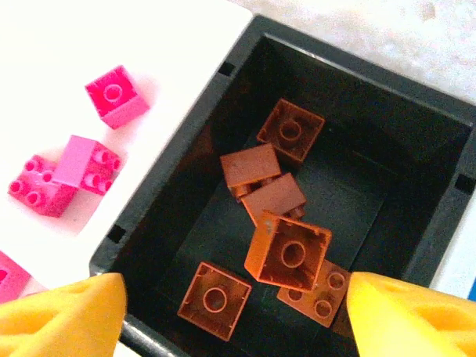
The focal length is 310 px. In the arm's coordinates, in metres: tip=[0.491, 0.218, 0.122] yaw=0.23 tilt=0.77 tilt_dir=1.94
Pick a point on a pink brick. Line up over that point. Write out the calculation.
Pink brick: pixel (35, 189)
Going straight down, the gripper lands at: (255, 281)
Gap right in the picture ≈ -0.146 m
Gap up in the picture ≈ 0.058 m
Picture right, in the arm's axes = (cos(yaw), sin(yaw)) = (cos(0.23), sin(0.23)) = (0.974, 0.228)
Picture up, in the arm's axes = (-sin(yaw), cos(yaw)) = (-0.228, 0.974)
Move = gap right * picture right + gap up * picture up = -0.146 * (0.974, 0.228) + 0.058 * (-0.228, 0.974) = (-0.155, 0.023) m
Goal = tip + move = (0.491, 0.218) + (-0.155, 0.023) = (0.336, 0.241) m
Distance to move = sqrt((-0.155)^2 + 0.023^2) = 0.157 m
Already lined up (within 0.02 m)? 0.157 >= 0.02, so no
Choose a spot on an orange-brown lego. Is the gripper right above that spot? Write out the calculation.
Orange-brown lego: pixel (213, 304)
Going straight down, the gripper lands at: (255, 281)
Gap right in the picture ≈ -0.024 m
Gap up in the picture ≈ -0.012 m
Picture right, in the arm's axes = (cos(yaw), sin(yaw)) = (cos(0.23), sin(0.23)) = (0.974, 0.228)
Picture up, in the arm's axes = (-sin(yaw), cos(yaw)) = (-0.228, 0.974)
Move = gap right * picture right + gap up * picture up = -0.024 * (0.974, 0.228) + (-0.012) * (-0.228, 0.974) = (-0.021, -0.017) m
Goal = tip + move = (0.491, 0.218) + (-0.021, -0.017) = (0.470, 0.201) m
Distance to move = sqrt((-0.021)^2 + (-0.017)^2) = 0.027 m
Lined up (within 0.02 m)? 0.027 >= 0.02, so no
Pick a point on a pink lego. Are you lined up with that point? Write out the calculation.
Pink lego: pixel (117, 100)
Going straight down, the gripper lands at: (255, 281)
Gap right in the picture ≈ -0.091 m
Gap up in the picture ≈ 0.117 m
Picture right, in the arm's axes = (cos(yaw), sin(yaw)) = (cos(0.23), sin(0.23)) = (0.974, 0.228)
Picture up, in the arm's axes = (-sin(yaw), cos(yaw)) = (-0.228, 0.974)
Move = gap right * picture right + gap up * picture up = -0.091 * (0.974, 0.228) + 0.117 * (-0.228, 0.974) = (-0.115, 0.093) m
Goal = tip + move = (0.491, 0.218) + (-0.115, 0.093) = (0.376, 0.311) m
Distance to move = sqrt((-0.115)^2 + 0.093^2) = 0.148 m
Lined up (within 0.02 m)? 0.148 >= 0.02, so no
